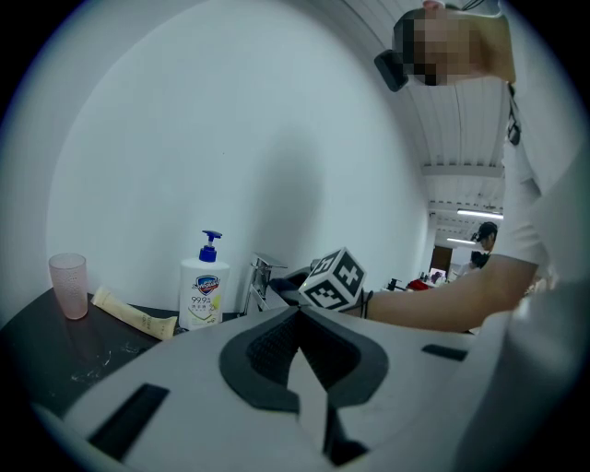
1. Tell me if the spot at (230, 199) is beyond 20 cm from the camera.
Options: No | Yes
Yes
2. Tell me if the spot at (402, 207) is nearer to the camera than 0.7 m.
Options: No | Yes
No
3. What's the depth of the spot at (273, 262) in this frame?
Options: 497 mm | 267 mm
267 mm
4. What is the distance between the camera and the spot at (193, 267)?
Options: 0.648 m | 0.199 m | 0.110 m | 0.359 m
0.199 m
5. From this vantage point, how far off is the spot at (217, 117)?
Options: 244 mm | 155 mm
244 mm
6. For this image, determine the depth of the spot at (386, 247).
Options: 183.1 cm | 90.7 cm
90.7 cm
